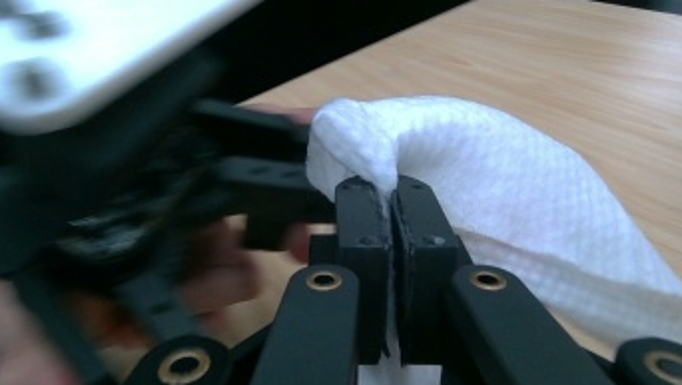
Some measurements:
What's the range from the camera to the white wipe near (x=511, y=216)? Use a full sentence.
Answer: The white wipe near (x=511, y=216) appears at a camera distance of 14.1 centimetres.
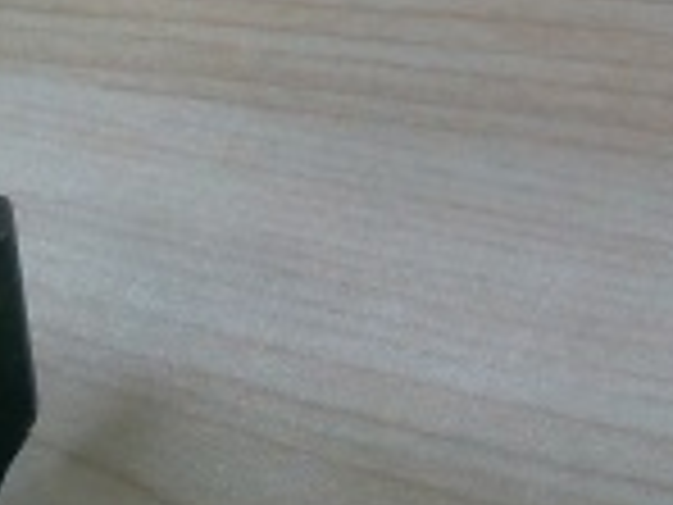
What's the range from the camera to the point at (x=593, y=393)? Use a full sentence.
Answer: The point at (x=593, y=393) appears at a camera distance of 9.9 centimetres.
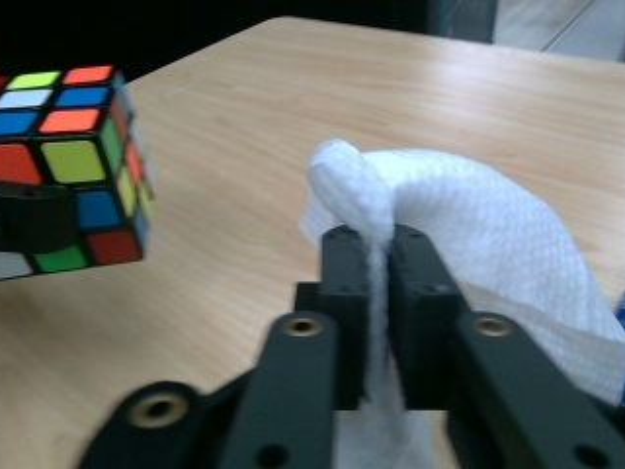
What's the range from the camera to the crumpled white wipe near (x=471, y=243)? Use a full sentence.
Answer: The crumpled white wipe near (x=471, y=243) appears at a camera distance of 12.0 centimetres.
